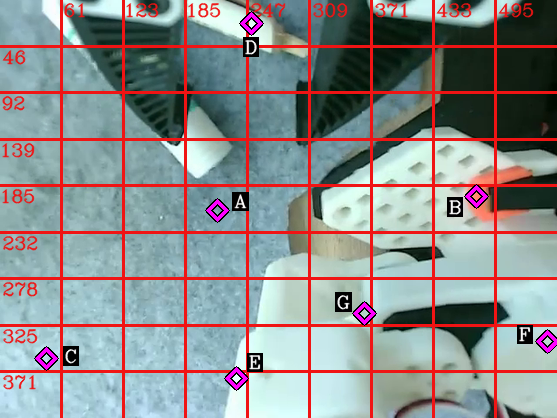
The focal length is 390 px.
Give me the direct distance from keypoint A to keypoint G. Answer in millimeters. 79 mm
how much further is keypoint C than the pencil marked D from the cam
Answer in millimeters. 81 mm
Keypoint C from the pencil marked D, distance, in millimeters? 206 mm
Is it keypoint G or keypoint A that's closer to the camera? keypoint G
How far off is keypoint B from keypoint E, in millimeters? 106 mm
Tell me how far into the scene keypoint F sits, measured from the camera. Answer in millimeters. 105 mm
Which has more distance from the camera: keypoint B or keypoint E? keypoint B
